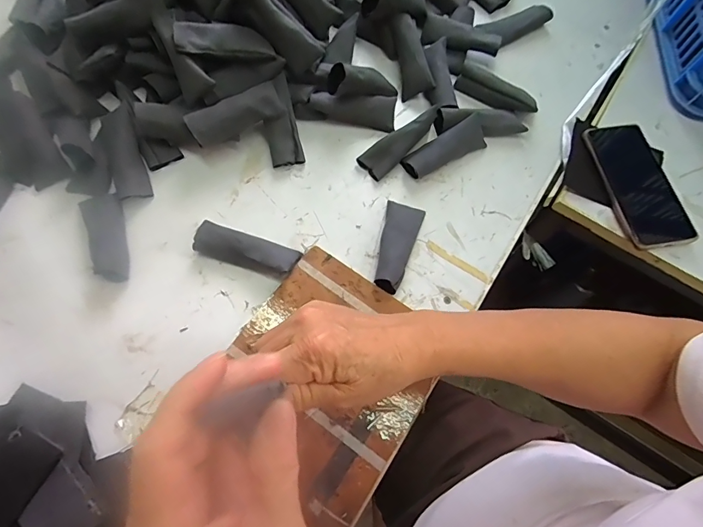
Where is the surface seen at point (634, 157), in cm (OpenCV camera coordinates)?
(45.2, -16.9, 64.9)

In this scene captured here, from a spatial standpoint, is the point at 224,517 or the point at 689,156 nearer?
the point at 224,517

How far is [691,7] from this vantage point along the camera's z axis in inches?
20.56

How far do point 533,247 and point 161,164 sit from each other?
0.50 m

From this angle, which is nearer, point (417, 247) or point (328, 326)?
point (328, 326)

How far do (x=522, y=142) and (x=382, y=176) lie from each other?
0.610 ft

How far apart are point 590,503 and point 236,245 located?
37.7 cm

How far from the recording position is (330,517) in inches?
13.29

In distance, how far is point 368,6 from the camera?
0.48 metres

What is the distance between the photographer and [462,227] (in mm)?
458

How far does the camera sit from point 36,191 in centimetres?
44.7

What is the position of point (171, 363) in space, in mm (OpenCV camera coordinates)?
(-173, 96, 387)

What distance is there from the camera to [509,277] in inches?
35.97

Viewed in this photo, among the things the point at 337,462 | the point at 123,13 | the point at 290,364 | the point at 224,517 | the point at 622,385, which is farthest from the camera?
the point at 123,13

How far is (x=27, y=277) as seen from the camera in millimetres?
411

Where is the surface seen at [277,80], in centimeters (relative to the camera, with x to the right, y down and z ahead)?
(-8.5, -21.1, 46.3)

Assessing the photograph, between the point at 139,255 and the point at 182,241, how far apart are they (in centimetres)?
4.5

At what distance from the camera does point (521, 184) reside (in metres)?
0.48

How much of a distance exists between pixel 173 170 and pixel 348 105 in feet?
0.72

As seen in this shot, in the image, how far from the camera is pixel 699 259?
17.67 inches

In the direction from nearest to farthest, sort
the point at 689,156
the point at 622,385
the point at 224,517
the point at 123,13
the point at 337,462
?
the point at 224,517, the point at 622,385, the point at 337,462, the point at 123,13, the point at 689,156

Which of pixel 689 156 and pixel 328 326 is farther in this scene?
pixel 689 156

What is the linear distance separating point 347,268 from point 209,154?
21.9 centimetres
